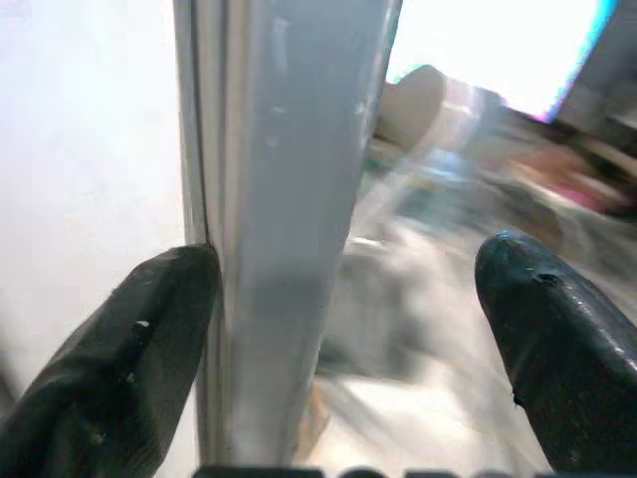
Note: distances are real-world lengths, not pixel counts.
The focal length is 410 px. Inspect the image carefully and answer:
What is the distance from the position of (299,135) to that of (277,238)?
25mm

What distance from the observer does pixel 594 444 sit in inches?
2.38

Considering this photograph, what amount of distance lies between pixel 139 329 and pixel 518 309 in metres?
0.069

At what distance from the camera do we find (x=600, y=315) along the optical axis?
6.6 cm

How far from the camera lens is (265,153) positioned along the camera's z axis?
0.081 meters

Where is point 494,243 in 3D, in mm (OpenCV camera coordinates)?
(43, 1, 102)

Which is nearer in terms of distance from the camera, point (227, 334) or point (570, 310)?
point (570, 310)

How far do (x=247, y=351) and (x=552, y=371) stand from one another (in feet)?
0.241

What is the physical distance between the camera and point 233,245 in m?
0.093

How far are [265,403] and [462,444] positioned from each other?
88.1cm

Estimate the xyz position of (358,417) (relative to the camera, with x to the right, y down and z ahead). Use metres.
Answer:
(0.079, 0.384, 0.863)

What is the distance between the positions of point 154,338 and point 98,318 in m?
0.012

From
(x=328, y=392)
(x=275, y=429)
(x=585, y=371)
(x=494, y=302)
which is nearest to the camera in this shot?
(x=585, y=371)

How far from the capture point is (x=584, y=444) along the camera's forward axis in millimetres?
63

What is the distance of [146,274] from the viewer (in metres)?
0.080

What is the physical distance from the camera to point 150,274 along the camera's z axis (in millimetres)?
78

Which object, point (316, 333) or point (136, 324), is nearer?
point (136, 324)

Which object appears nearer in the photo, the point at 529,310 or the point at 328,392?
the point at 529,310

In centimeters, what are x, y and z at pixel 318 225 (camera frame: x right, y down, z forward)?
(-0.1, -0.3, 9.1)

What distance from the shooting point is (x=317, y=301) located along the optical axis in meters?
0.103

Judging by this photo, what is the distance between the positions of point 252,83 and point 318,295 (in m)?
0.053

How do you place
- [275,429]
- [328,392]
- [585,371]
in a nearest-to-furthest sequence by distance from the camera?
[585,371]
[275,429]
[328,392]

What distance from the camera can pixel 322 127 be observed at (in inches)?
3.12
